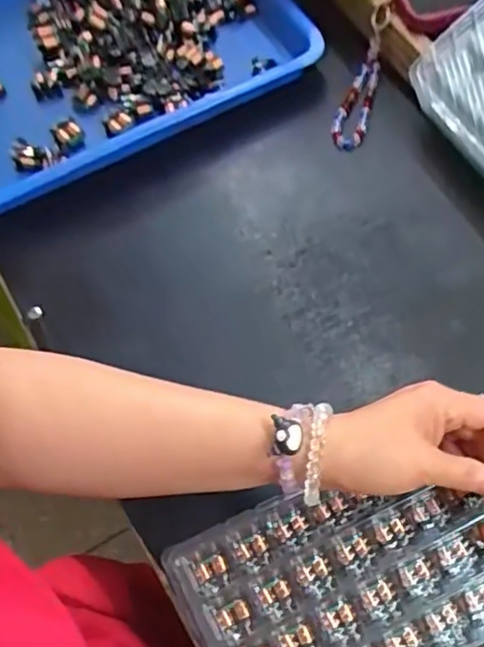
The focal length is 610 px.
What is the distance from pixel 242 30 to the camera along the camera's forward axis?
64.8 centimetres

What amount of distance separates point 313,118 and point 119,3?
0.618ft

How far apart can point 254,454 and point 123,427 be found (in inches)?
2.79

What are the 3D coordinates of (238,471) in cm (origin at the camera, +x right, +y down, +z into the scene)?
(-0.1, 8.6, 33.4)

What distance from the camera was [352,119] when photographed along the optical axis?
56.3 cm

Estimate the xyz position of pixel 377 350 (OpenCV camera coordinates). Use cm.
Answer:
(10.3, 2.4, 45.1)

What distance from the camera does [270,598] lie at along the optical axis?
34.4 cm

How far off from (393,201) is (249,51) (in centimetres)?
19.4

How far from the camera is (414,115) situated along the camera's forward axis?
1.920 feet

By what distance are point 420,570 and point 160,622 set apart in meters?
0.270

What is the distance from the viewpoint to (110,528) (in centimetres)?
58.1

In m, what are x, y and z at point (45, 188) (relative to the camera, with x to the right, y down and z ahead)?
(-0.143, -0.090, 0.547)

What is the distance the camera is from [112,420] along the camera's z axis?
338 millimetres

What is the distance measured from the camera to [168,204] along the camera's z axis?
54.9cm

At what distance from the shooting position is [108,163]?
1.876 feet

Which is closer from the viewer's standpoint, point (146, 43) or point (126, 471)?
point (126, 471)

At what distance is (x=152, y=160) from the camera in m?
0.579

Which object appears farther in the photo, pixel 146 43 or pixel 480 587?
pixel 146 43

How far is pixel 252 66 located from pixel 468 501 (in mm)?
418

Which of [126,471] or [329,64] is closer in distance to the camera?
[126,471]

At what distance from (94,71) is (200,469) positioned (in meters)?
0.388
